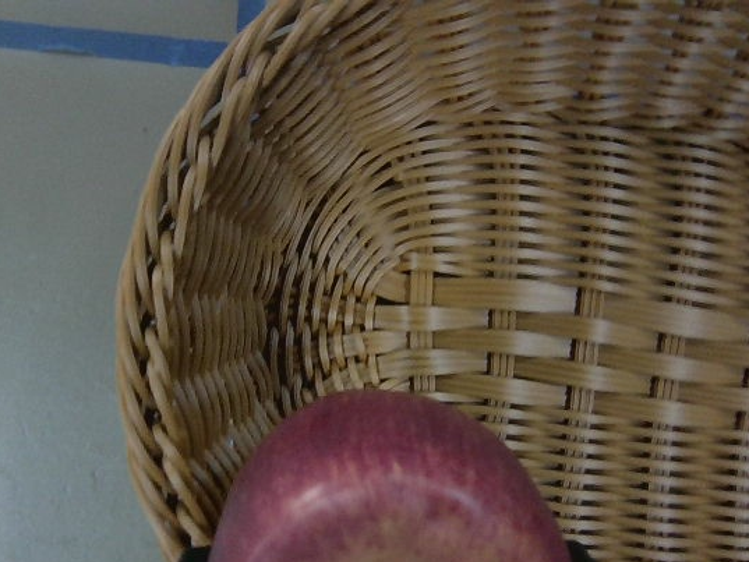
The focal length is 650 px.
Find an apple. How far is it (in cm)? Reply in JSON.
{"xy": [388, 537], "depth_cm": 11.4}
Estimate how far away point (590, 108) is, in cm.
22.1
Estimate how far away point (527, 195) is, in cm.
22.7
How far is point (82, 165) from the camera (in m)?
0.238
